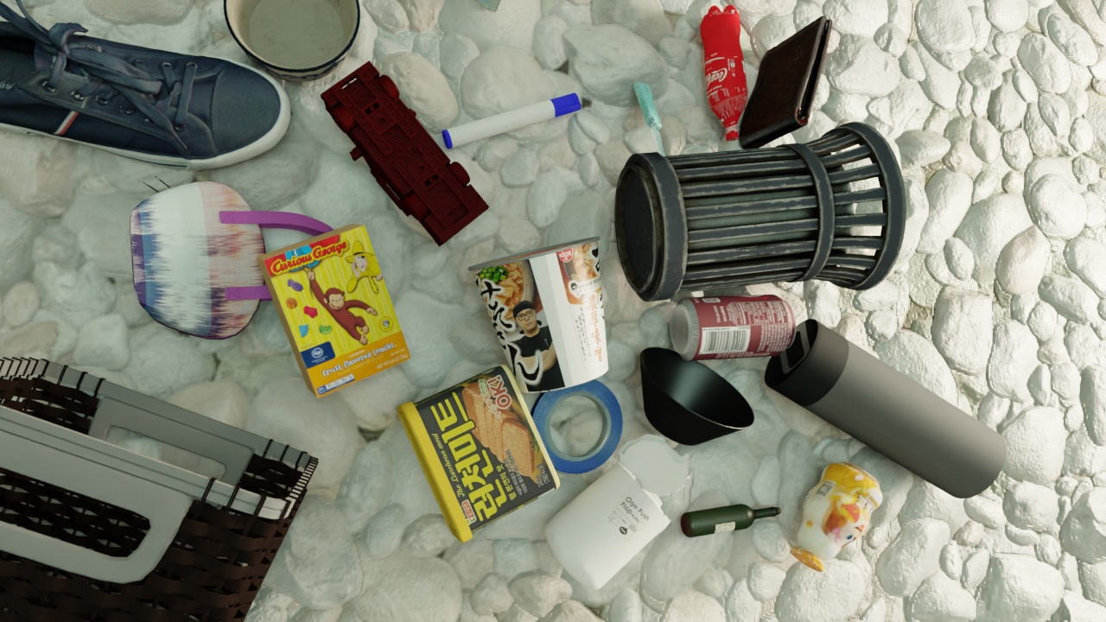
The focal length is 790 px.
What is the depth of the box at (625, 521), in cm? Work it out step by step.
Edge pixels: (568, 574), (687, 456)
Actual span across the view ≈ 15.7 cm
Apparent span = √((687 - 568)² + (574 - 456)²) = 168 px
Depth = focal length · actual span / apparent span = 790 · 15.7 / 168 = 73.8 cm
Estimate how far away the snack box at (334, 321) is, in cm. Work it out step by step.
Edge pixels: (308, 238), (363, 379)
Actual span across the view ≈ 13.2 cm
Apparent span = √((363 - 308)² + (379 - 238)²) = 151 px
Depth = focal length · actual span / apparent span = 790 · 13.2 / 151 = 69.1 cm
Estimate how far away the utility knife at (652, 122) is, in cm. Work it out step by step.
Edge pixels: (639, 82), (665, 155)
Actual span across the view ≈ 7.5 cm
Apparent span = √((665 - 639)² + (155 - 82)²) = 77 px
Depth = focal length · actual span / apparent span = 790 · 7.5 / 77 = 76.9 cm
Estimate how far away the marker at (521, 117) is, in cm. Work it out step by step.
Edge pixels: (443, 140), (582, 101)
Actual span across the view ≈ 14.4 cm
Apparent span = √((582 - 443)² + (140 - 101)²) = 144 px
Depth = focal length · actual span / apparent span = 790 · 14.4 / 144 = 79.0 cm
